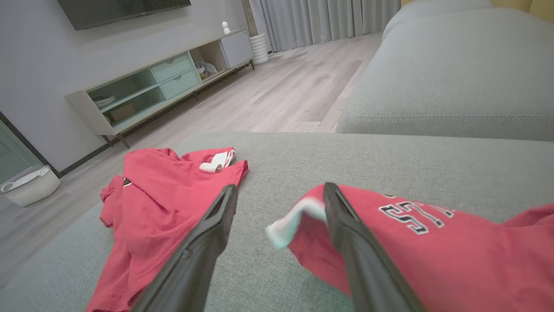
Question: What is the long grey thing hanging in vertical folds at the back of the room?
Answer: It is a curtain.

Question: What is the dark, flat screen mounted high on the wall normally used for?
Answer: It is normally used for watching shows and films.

Question: Could you check which is nearer to the camera, the TV cabinet @ [152, 86] or pixel [269, 179]?
Answer: Pixel [269, 179].

Question: What distance is there between the TV cabinet @ [152, 86] and pixel [90, 265]?
Answer: 197.3 cm.

Question: What depth would a depth sensor at the camera report for pixel [392, 93]?
Answer: 45.8 cm.

Question: Does pixel [94, 73] appear closer to the camera than pixel [437, 55] in this picture? (yes/no)
Answer: No.

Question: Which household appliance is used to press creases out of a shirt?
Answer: An iron.

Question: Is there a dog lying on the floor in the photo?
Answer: No, there isn't.

